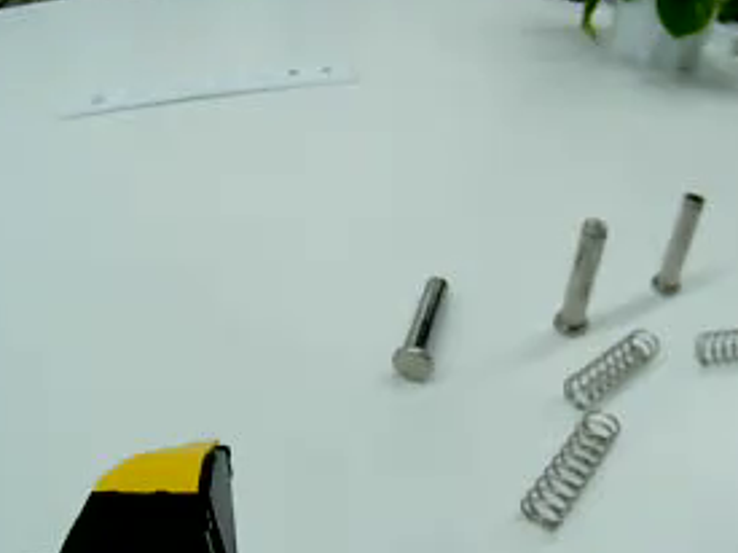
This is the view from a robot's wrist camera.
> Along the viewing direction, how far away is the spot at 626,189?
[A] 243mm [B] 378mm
B
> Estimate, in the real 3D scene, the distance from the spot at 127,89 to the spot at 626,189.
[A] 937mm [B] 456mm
B
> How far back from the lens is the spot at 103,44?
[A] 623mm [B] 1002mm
A
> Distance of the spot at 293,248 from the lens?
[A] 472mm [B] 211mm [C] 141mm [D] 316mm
D
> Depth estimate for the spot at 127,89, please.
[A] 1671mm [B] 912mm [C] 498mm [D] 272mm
C
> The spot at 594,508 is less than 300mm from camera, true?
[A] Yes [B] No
A
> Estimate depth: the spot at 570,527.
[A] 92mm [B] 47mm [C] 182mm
C
